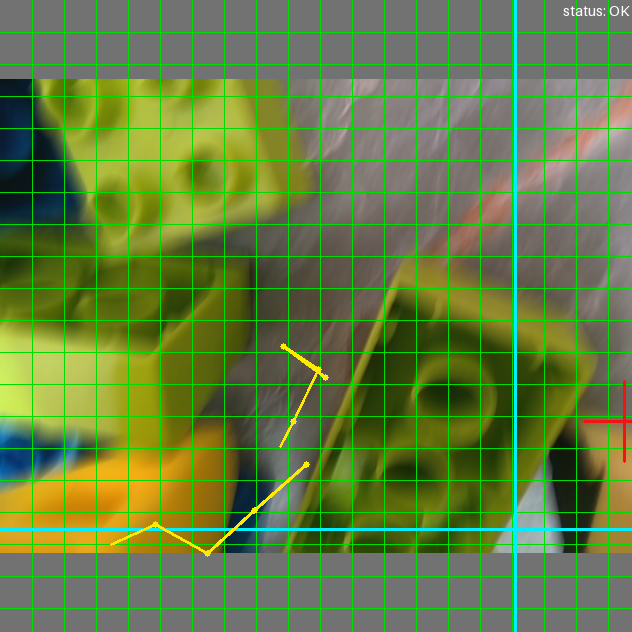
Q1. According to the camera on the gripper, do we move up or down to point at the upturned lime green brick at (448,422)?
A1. up

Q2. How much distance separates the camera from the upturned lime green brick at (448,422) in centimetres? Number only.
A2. 8.3

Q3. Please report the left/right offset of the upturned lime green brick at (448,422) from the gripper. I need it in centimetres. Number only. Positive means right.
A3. 0.9

